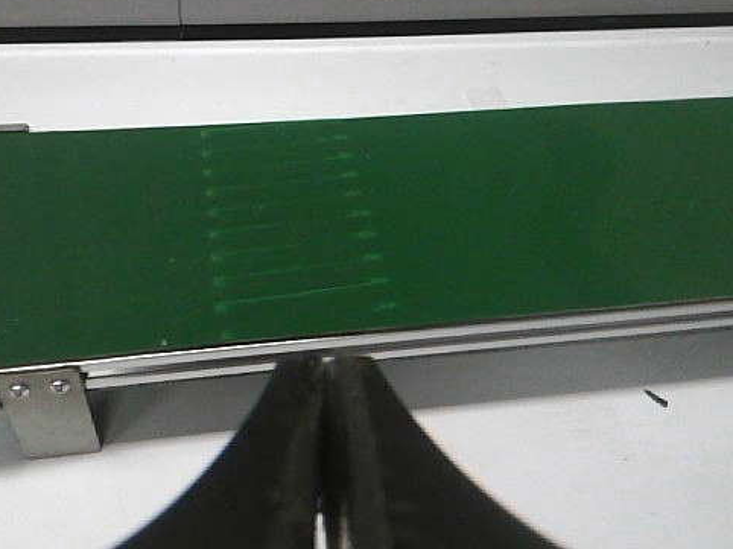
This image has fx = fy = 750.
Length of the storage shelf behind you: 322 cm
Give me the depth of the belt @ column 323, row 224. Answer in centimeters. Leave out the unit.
37.5
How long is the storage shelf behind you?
The storage shelf behind me is 322 cm long.
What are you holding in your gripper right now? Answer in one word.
Nothing
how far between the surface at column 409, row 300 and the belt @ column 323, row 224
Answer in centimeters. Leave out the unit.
6.2
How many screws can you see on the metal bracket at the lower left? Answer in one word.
Two
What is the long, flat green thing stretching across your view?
It is a conveyor belt.
